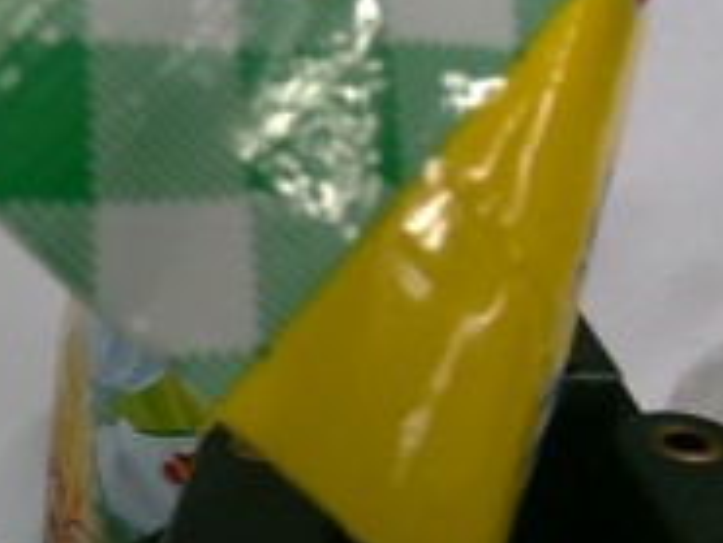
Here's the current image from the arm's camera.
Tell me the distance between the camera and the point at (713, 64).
I'd estimate 36.1 cm.
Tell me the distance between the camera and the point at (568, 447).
I'd estimate 8.0 cm.
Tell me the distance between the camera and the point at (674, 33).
I'd estimate 36.4 cm.
